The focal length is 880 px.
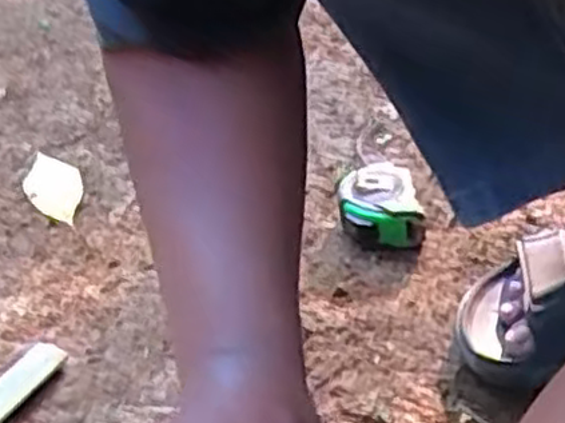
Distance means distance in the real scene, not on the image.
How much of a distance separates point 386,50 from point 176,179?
0.192 m

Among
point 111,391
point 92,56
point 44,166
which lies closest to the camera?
point 111,391

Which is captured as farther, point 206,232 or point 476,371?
point 476,371

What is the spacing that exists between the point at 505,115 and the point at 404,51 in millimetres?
77

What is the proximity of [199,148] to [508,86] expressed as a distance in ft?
0.740

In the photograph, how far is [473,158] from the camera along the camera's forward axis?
0.565 meters

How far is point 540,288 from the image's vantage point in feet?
1.927

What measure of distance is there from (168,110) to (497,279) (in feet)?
1.042

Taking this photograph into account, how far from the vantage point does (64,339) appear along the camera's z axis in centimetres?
68.5

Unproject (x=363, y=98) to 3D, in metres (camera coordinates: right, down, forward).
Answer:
(0.086, -0.121, 0.934)

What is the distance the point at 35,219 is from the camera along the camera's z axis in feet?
2.730

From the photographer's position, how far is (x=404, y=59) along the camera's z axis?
1.824ft

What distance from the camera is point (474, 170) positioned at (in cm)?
56.6

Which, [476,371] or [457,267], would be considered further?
[457,267]

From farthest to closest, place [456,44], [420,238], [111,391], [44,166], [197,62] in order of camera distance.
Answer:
[44,166]
[420,238]
[111,391]
[456,44]
[197,62]

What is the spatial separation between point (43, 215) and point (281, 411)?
0.509m

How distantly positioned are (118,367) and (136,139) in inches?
10.25

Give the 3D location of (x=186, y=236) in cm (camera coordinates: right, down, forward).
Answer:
(-4.5, 1.2, 42.6)

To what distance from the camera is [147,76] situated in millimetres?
429

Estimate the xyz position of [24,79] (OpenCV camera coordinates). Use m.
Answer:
(-0.297, -0.154, 1.068)

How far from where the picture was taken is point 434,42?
1.803 feet

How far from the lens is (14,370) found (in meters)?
0.650

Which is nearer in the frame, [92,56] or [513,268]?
[513,268]
